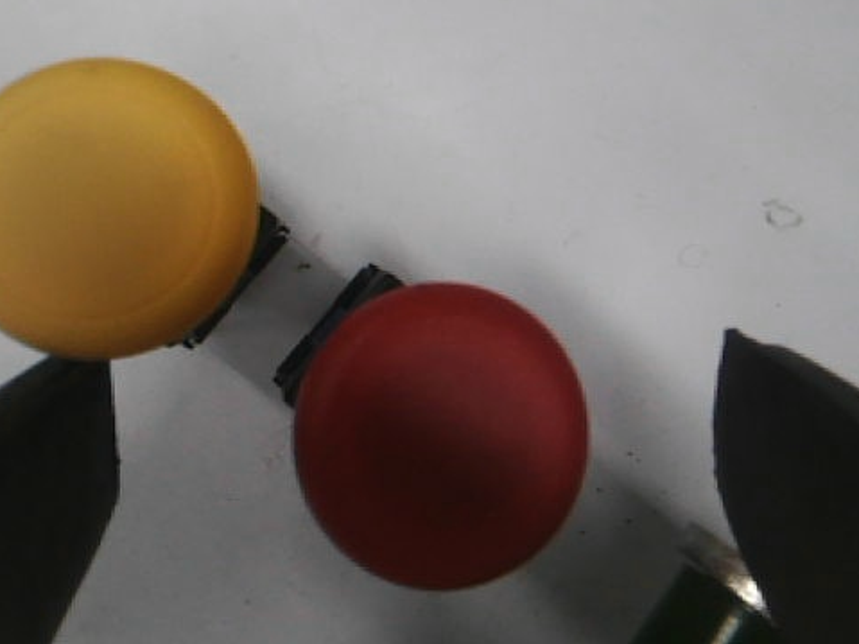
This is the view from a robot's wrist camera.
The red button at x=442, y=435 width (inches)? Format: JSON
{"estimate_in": 1.5}

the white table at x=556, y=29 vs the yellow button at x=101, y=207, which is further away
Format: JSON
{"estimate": "white table"}

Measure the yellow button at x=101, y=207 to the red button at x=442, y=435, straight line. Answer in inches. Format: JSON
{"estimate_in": 2.0}

